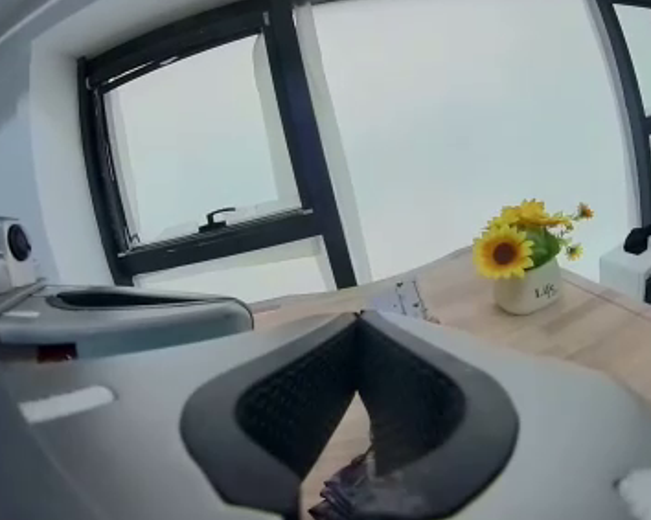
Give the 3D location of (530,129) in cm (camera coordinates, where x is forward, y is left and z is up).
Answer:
(90.7, -88.7, 51.4)

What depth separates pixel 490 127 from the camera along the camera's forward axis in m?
0.92

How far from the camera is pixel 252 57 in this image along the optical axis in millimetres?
859

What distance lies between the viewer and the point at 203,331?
0.392 feet

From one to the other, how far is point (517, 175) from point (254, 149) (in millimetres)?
1102

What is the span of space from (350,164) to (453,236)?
0.52 meters

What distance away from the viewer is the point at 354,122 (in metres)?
0.95

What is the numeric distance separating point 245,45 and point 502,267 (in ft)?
3.65

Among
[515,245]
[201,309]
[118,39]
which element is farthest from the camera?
[118,39]

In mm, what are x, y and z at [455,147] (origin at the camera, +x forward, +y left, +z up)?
(957, -516, 425)

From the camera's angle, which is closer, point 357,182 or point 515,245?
point 515,245

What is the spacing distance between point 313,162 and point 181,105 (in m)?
0.61

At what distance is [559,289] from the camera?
39.6 centimetres

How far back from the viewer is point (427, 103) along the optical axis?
2.980ft

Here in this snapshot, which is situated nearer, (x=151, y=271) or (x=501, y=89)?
(x=501, y=89)

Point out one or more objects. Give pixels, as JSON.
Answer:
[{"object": "umbrella", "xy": [341, 504]}]

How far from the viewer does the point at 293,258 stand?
3.485ft

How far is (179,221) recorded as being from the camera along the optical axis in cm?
110.7
